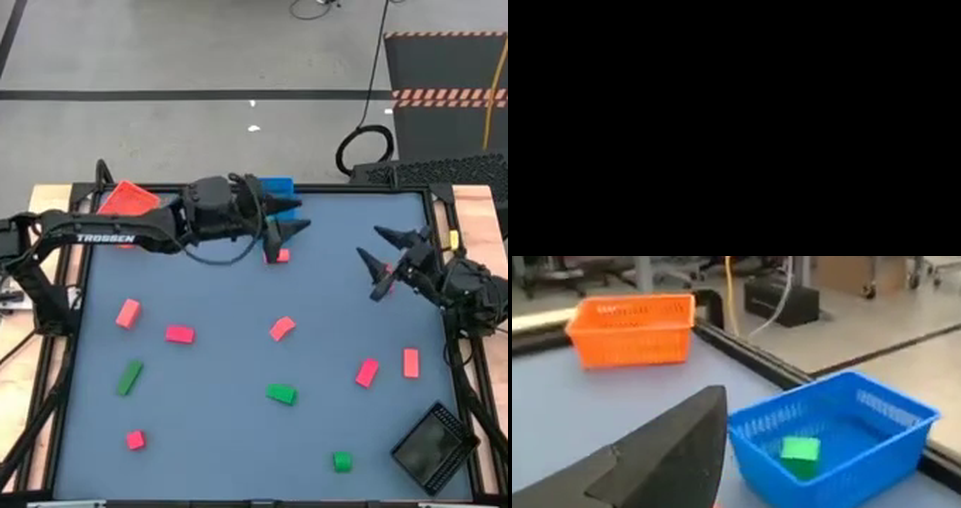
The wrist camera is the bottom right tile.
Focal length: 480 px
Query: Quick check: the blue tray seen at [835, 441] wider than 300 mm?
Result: no
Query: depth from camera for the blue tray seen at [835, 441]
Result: I'd estimate 44.8 cm.
